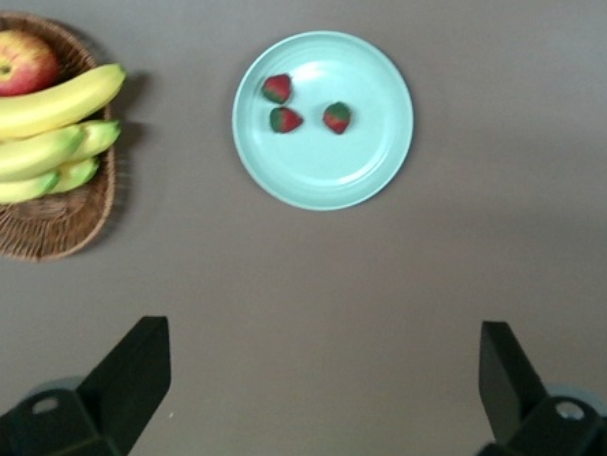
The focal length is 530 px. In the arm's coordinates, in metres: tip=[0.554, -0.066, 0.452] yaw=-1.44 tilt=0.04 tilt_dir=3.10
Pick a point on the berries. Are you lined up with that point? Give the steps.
Berries: pixel (284, 120)
Spot straight below the gripper: (353, 156)
Error right in the image ≈ -0.075 m
Error up in the image ≈ 0.044 m
Image right, in the arm's axes = (cos(yaw), sin(yaw)) = (cos(-1.44), sin(-1.44)) = (0.130, -0.991)
Image up, in the arm's axes = (-sin(yaw), cos(yaw)) = (0.991, 0.130)
Move = error right · image right + error up · image up = -0.075 · (0.130, -0.991) + 0.044 · (0.991, 0.130) = (0.034, 0.080) m
Goal = tip + move = (0.554, -0.066) + (0.034, 0.080) = (0.588, 0.014) m
Distance to move = √(0.034² + 0.080²) = 0.087 m
Lined up (within 0.02 m)? 0.087 ≥ 0.02, so no
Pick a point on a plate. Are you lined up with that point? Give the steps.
Plate: pixel (329, 176)
Spot straight below the gripper: (353, 156)
Error right in the image ≈ -0.027 m
Error up in the image ≈ -0.023 m
Image right, in the arm's axes = (cos(yaw), sin(yaw)) = (cos(-1.44), sin(-1.44)) = (0.130, -0.991)
Image up, in the arm's axes = (-sin(yaw), cos(yaw)) = (0.991, 0.130)
Move = error right · image right + error up · image up = -0.027 · (0.130, -0.991) + (-0.023) · (0.991, 0.130) = (-0.026, 0.024) m
Goal = tip + move = (0.554, -0.066) + (-0.026, 0.024) = (0.528, -0.042) m
Distance to move = √((-0.026)² + 0.024²) = 0.035 m
Lined up (within 0.02 m)? 0.035 ≥ 0.02, so no
